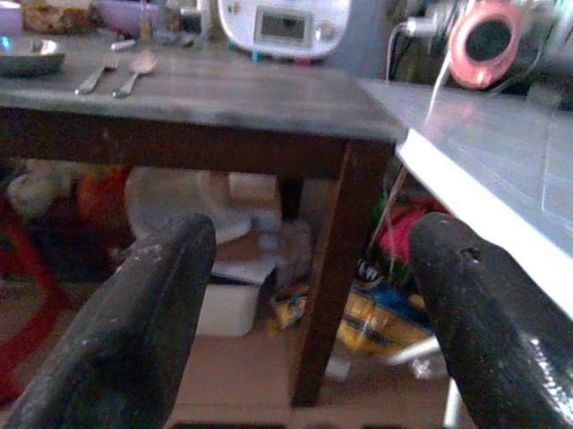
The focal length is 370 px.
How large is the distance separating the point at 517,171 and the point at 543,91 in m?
0.48

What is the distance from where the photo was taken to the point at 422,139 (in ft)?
1.47

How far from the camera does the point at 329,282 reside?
629 millimetres

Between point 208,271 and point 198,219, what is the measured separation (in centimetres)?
1.5

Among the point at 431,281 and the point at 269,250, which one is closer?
the point at 431,281

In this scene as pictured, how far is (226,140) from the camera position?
0.46 metres

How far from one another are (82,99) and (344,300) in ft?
1.67

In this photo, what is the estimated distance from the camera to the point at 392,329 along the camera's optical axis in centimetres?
84.0

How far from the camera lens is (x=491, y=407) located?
63 mm

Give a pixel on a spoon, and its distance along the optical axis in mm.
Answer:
[134, 73], 519 mm

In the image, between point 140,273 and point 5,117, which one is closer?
point 140,273

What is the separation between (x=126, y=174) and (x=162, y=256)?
1.07 m

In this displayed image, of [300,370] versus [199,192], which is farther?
[199,192]

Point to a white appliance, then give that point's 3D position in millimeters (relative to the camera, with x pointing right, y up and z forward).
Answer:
[282, 21], at (-16, 401, 757)

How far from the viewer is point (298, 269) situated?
99.5cm

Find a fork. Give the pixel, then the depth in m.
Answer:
(94,75), 0.492 m

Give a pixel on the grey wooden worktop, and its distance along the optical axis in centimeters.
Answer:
[225,88], 52.1 centimeters

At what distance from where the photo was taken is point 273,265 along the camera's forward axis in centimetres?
89.6

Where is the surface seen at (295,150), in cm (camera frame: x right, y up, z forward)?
(0.8, 8.3, 48.2)

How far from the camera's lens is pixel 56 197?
1028 millimetres

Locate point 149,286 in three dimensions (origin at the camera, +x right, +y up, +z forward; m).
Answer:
(-0.025, -0.013, 0.065)

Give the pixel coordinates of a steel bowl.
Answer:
(28,56)
